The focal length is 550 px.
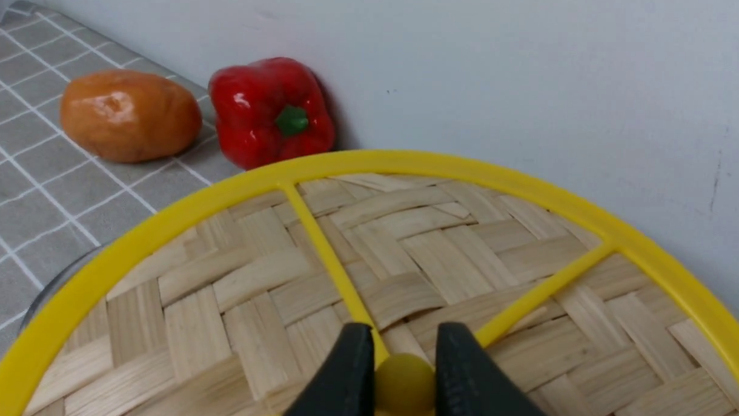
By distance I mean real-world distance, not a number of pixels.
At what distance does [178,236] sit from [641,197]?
0.21 meters

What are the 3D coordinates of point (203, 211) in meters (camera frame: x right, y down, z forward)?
(-0.057, 0.001, 0.190)

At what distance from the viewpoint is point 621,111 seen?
248 mm

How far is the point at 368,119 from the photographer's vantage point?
363mm

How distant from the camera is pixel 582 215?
19.4cm

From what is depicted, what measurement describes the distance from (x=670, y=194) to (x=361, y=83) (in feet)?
0.61

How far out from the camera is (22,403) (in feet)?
0.48

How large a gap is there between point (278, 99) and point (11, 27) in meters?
0.37

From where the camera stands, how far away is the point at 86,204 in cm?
37.1

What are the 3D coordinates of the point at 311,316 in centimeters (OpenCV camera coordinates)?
(-1.6, 3.0, 15.3)

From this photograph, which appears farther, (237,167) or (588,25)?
(237,167)

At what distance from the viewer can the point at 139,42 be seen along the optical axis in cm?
51.4

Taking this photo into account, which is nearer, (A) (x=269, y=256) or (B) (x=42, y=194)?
(A) (x=269, y=256)

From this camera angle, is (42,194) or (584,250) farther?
(42,194)

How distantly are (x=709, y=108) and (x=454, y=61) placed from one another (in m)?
0.12

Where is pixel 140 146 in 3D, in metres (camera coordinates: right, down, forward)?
(-0.152, -0.041, 0.373)

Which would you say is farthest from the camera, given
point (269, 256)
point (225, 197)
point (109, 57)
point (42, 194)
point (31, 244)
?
point (109, 57)

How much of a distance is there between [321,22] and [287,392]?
0.847 feet

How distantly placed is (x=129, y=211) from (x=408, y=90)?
0.20 metres

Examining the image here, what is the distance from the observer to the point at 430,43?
0.970 ft

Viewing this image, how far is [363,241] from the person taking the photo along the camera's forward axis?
0.18 metres

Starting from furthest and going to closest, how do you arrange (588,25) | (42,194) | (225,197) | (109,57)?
(109,57) > (42,194) > (588,25) > (225,197)

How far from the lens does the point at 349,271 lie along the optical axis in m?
0.17
